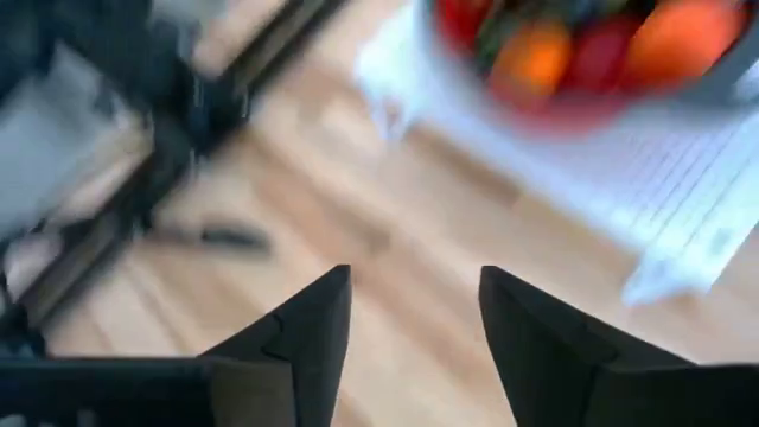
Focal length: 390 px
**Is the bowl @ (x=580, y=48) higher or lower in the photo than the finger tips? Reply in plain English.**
The bowl @ (x=580, y=48) is higher in the photo.

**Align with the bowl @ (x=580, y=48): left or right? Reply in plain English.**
Should be right.

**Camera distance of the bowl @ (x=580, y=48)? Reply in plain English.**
I'd estimate 0.236m.

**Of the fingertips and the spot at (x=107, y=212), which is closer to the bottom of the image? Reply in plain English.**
The fingertips are nearer the bottom of the image than the spot at (x=107, y=212).

